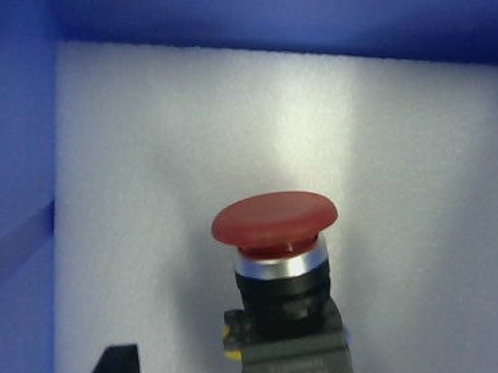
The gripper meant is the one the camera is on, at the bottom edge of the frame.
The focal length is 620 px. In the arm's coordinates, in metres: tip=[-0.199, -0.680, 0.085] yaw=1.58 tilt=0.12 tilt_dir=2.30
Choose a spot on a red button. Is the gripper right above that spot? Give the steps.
Red button: at (281, 314)
Where the gripper would land: (313, 325)
Error right in the picture ≈ -0.010 m
Error up in the picture ≈ 0.003 m
Picture right, in the arm's axes = (cos(yaw), sin(yaw)) = (cos(1.58), sin(1.58)) = (-0.009, 1.000)
Picture up, in the arm's axes = (-sin(yaw), cos(yaw)) = (-1.000, -0.009)
Move = error right × picture right + error up × picture up = -0.010 × (-0.009, 1.000) + 0.003 × (-1.000, -0.009) = (-0.003, -0.010) m
Goal = tip + move = (-0.199, -0.680) + (-0.003, -0.010) = (-0.202, -0.690) m
Distance to move = √((-0.003)² + (-0.010)²) = 0.010 m
Lined up (within 0.02 m)? 0.010 < 0.02, so yes
